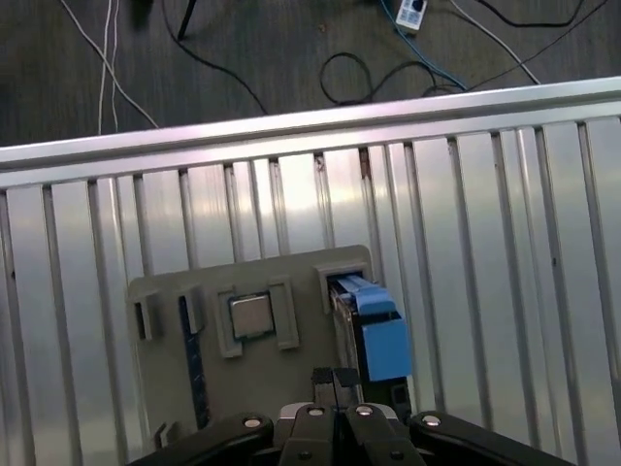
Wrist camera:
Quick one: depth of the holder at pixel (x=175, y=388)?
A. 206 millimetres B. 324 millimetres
B. 324 millimetres
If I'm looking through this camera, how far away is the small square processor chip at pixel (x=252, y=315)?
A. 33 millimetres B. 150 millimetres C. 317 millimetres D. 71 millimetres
C. 317 millimetres
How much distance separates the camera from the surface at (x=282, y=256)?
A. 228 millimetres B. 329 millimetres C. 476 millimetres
B. 329 millimetres
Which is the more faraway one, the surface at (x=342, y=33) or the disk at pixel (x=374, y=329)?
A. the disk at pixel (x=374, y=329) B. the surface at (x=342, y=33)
B. the surface at (x=342, y=33)
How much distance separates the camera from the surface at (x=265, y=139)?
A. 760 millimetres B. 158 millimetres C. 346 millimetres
C. 346 millimetres
